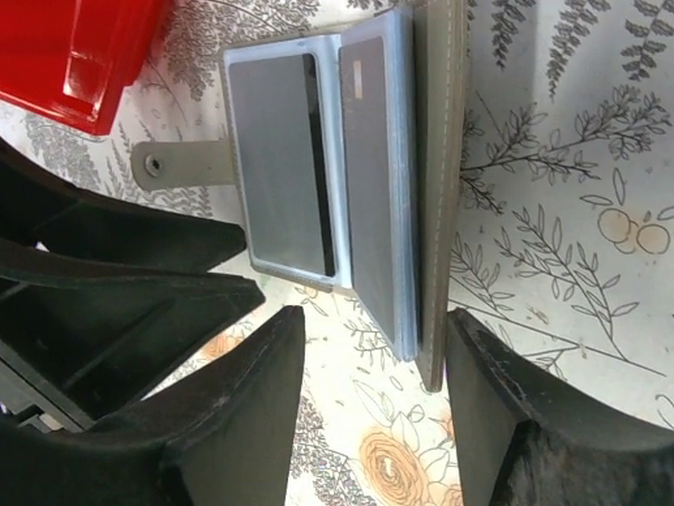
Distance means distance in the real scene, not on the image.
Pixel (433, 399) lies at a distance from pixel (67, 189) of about 7.2 in.
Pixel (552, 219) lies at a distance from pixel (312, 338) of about 5.4 in.
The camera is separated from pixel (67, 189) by 10.1 in.
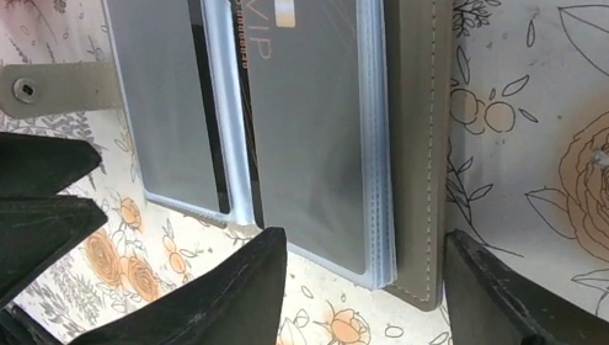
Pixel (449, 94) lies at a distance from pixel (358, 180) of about 1.3 in.
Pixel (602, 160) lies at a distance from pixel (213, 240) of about 6.5 in.
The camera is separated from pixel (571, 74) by 4.5 in.
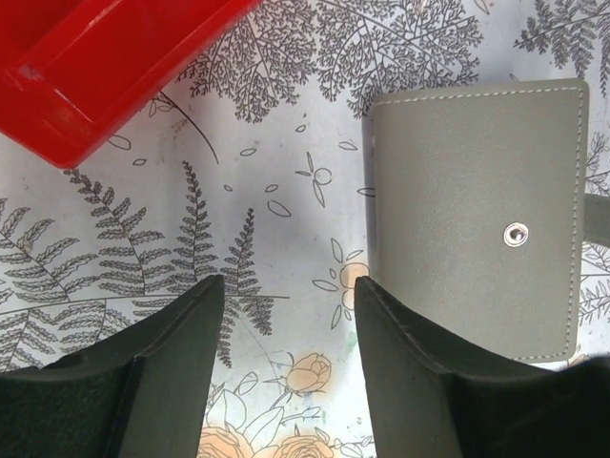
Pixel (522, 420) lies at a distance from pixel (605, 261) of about 7.5 in.
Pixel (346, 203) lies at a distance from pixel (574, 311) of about 3.7 in.
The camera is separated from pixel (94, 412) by 2.1 in.
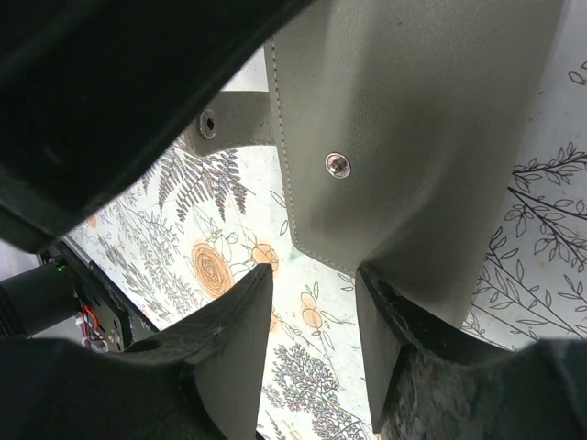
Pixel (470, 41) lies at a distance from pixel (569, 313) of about 3.3 in.
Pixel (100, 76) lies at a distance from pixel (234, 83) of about 4.5 in.
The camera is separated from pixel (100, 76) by 2.7 in.
